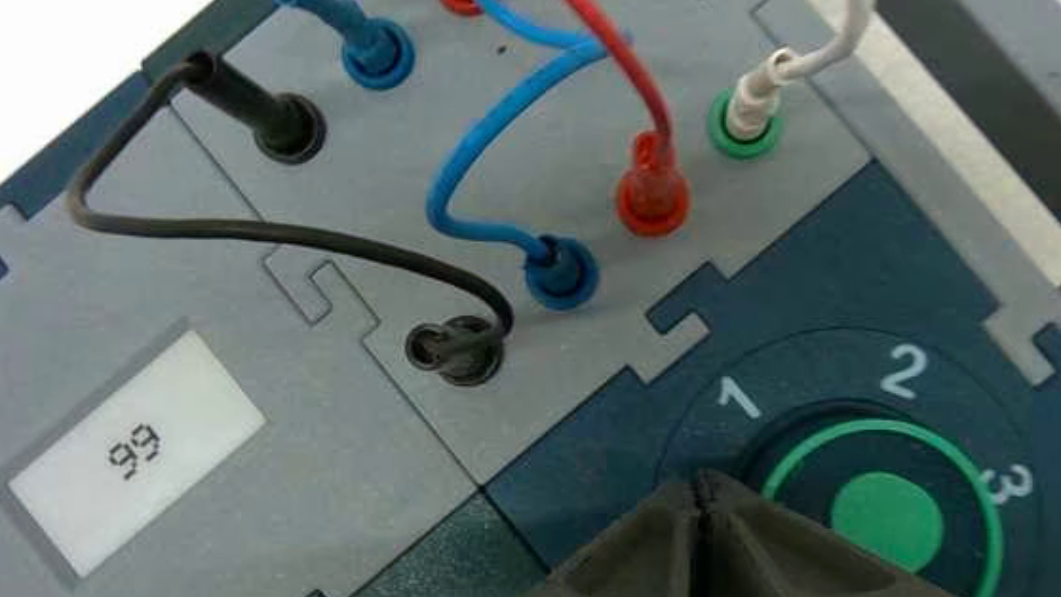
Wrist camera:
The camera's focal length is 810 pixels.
The longest measurement of the small display @ (179, 417) is around 4.5 centimeters.
Width-wise, the small display @ (179, 417) comes in at 2.3 centimeters.
In camera coordinates, the small display @ (179, 417) has a depth of 14.8 centimeters.
